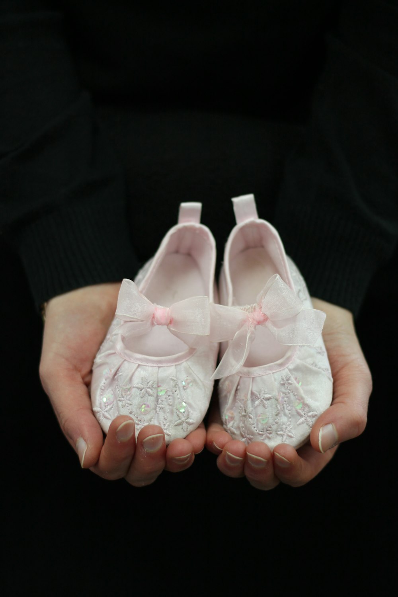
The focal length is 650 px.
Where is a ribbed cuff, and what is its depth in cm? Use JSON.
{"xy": [77, 249], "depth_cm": 35.9}
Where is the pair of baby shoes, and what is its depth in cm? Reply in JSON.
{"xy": [195, 329], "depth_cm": 30.4}
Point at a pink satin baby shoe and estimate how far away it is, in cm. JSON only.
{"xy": [267, 338], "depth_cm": 32.7}
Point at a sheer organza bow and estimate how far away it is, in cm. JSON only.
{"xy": [269, 316], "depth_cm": 31.0}
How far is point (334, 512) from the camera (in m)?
0.369
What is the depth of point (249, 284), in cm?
35.4
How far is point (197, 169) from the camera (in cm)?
38.8
